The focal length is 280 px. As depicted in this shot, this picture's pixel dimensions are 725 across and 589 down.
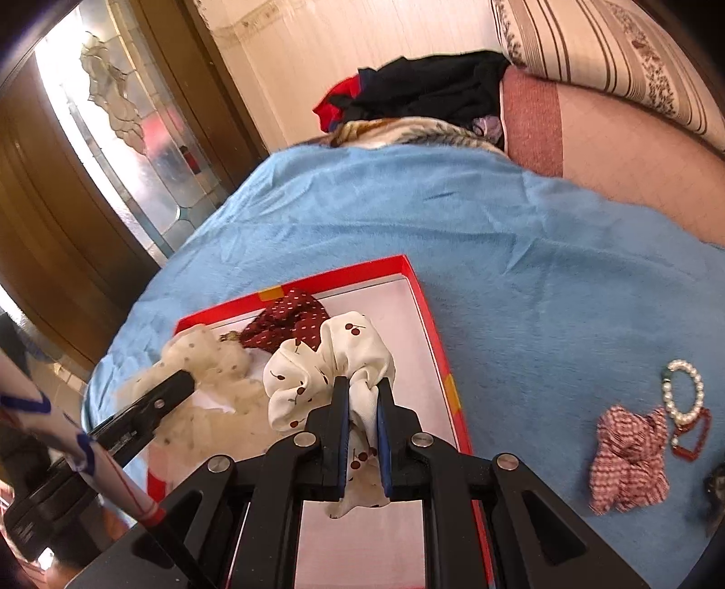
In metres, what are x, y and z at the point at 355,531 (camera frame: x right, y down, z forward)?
(-0.002, 0.142, 0.141)

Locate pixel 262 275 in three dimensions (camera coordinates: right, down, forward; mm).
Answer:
(-120, -47, 332)

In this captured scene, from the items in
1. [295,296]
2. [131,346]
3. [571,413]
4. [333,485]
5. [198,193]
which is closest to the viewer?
[333,485]

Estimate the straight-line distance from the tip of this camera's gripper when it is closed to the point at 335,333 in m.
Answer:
0.029

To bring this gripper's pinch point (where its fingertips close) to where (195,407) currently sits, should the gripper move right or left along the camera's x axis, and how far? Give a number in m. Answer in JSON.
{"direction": "left", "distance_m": 0.113}

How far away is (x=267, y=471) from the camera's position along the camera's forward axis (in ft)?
0.204

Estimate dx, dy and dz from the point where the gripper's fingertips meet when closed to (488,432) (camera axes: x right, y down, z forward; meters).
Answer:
(0.089, 0.045, 0.036)

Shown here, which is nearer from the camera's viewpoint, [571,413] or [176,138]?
[571,413]

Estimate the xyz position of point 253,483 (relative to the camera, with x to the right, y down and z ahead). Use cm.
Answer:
(-2.9, 4.7, 6.3)

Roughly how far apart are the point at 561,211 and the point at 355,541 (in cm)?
40.3

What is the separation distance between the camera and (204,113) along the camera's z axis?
0.648 m

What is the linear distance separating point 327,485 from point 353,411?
0.041 metres

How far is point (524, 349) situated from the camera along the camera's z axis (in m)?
0.191

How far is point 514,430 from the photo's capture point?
159 mm

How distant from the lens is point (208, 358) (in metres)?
0.185

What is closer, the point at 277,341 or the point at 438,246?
the point at 277,341

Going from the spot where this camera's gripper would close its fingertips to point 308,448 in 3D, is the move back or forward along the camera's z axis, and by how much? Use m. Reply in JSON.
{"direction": "back", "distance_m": 0.056}

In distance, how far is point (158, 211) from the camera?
2.171ft

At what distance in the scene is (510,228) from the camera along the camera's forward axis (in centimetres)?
26.8

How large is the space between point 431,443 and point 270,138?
1.143 meters

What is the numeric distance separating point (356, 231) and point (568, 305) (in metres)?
0.251

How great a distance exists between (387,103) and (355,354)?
0.594 meters

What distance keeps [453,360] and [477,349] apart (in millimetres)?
22

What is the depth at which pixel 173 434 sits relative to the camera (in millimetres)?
141

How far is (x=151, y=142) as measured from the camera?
1.807 feet

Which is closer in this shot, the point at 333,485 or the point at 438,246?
the point at 333,485

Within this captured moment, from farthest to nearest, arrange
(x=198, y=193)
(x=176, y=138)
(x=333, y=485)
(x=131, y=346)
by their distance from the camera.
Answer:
(x=198, y=193) > (x=176, y=138) > (x=131, y=346) > (x=333, y=485)
